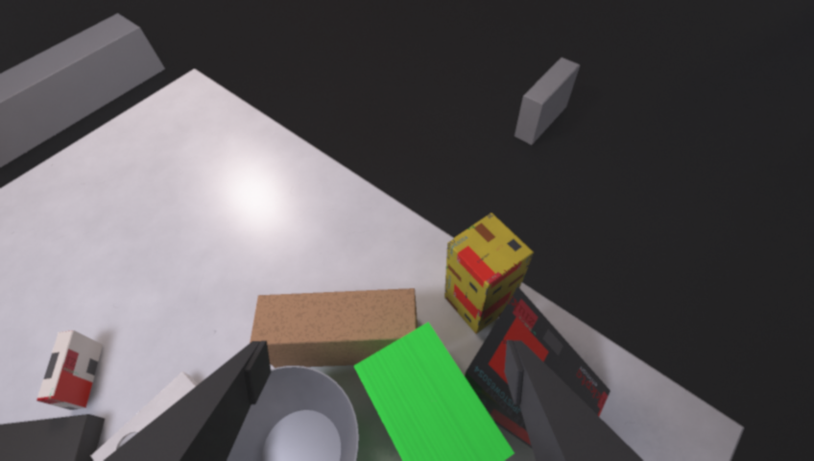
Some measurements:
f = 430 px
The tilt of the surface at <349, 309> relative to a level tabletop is 0 degrees.
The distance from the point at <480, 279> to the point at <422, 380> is 9.2 cm.
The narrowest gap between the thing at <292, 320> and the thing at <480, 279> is 3.7 cm.
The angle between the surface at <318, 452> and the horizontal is 0 degrees.
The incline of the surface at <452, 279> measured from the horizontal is 90 degrees.
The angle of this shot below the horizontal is 57 degrees.
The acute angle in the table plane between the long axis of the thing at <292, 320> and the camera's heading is 87 degrees.
